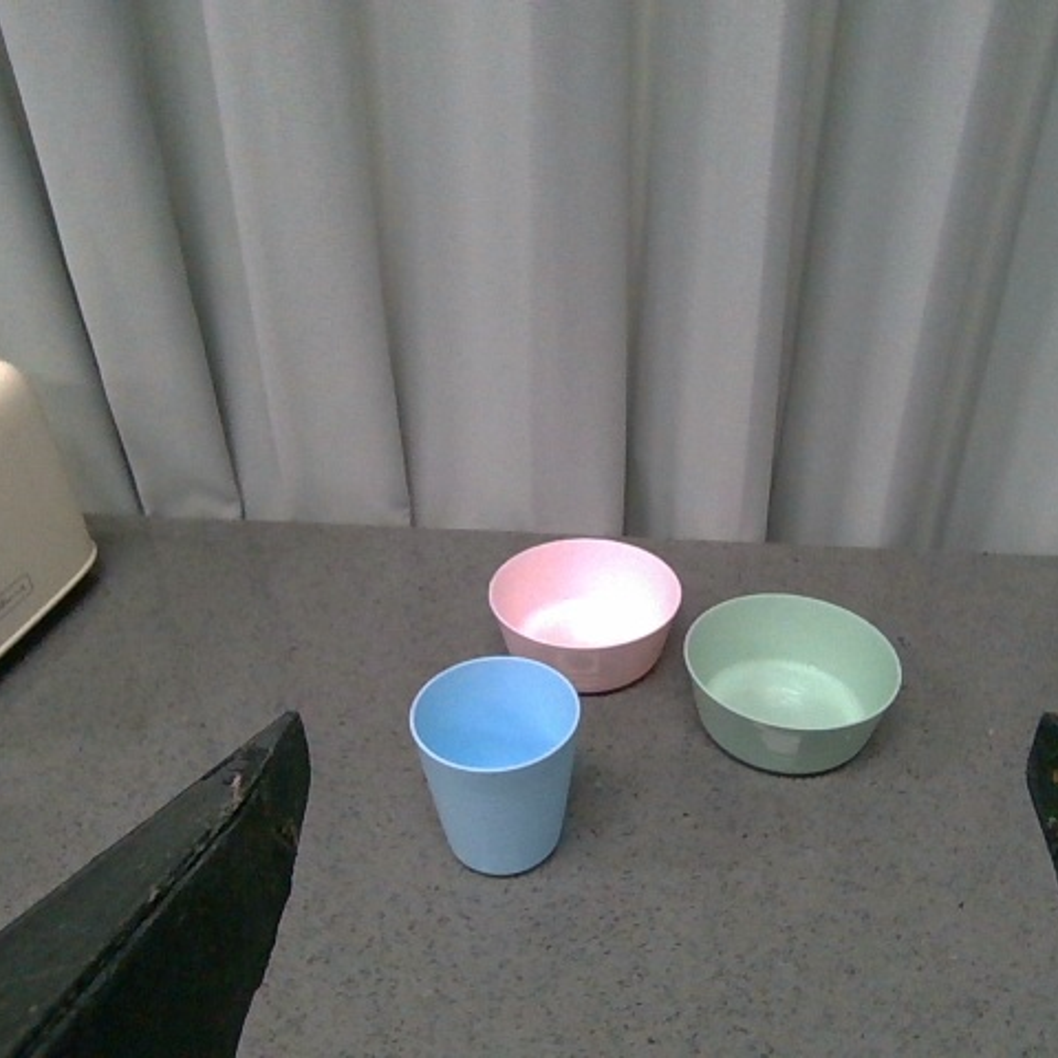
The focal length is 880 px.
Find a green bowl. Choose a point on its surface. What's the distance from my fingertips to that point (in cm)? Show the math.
Where the fingertips would meet: at (647, 737), depth ≈ 10.0 cm
Green bowl: at (794, 677), depth ≈ 54.1 cm
Forward = object depth − fingertip depth = 54.1 − 10.0 = 44.1 cm
Right of the fingertips ≈ 12.5 cm
Down from the fingertips ≈ 6.3 cm
Distance = √(forward² + right² + down²) = √(44.1² + 12.5² + 6.3²) = 46.3 cm
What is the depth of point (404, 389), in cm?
67.0
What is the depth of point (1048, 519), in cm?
68.2
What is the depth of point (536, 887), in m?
0.417
